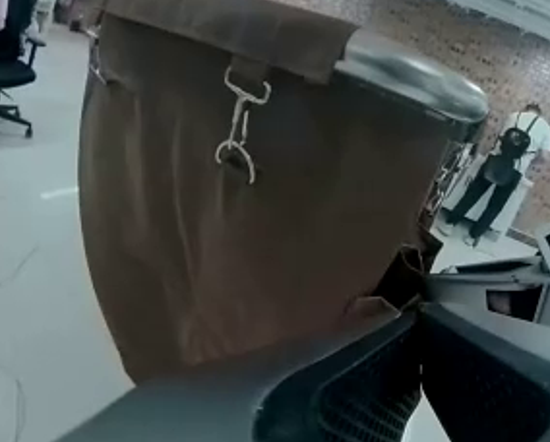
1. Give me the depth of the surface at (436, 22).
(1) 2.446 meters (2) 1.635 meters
(1)
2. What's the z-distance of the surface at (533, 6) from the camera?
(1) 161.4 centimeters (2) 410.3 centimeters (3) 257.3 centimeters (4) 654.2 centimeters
(1)
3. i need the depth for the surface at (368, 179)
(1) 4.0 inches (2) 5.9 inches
(2)
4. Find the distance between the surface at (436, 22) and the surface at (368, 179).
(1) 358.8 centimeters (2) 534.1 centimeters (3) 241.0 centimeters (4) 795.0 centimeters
(1)
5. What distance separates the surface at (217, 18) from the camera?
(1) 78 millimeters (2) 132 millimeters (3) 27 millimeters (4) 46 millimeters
(2)
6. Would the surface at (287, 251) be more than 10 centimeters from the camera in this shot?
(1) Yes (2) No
(1)
